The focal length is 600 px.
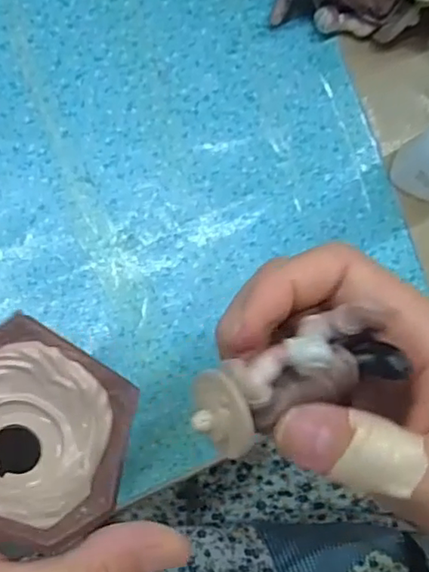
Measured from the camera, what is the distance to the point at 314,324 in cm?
18.6

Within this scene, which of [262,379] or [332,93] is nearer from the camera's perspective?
[262,379]

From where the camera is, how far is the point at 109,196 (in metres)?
0.274

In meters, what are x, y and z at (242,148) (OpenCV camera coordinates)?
(0.011, -0.058, 0.292)

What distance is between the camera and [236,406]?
0.168 m

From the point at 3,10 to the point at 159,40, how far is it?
6.8 cm

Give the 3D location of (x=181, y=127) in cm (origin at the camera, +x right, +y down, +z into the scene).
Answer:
(-1.6, -6.7, 28.6)

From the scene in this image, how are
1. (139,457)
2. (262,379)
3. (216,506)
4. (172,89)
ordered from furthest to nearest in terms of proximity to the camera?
1. (216,506)
2. (172,89)
3. (139,457)
4. (262,379)

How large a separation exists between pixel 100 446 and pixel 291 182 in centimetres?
16.7

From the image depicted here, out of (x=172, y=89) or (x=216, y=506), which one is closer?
(x=172, y=89)

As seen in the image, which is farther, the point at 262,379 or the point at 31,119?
the point at 31,119

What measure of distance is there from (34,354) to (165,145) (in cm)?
13.8

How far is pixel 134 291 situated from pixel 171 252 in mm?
24

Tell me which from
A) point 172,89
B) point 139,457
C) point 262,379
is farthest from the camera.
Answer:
point 172,89

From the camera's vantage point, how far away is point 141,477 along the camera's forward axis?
10.24 inches

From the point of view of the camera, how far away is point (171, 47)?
11.41 inches

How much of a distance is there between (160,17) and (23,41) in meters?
0.061

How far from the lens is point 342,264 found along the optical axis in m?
0.190

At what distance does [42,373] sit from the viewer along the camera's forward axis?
175mm

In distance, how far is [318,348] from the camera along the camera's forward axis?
0.563ft

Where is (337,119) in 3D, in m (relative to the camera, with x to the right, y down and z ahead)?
(0.053, -0.071, 0.305)

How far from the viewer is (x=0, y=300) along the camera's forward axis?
0.255m

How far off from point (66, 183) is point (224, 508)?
268mm
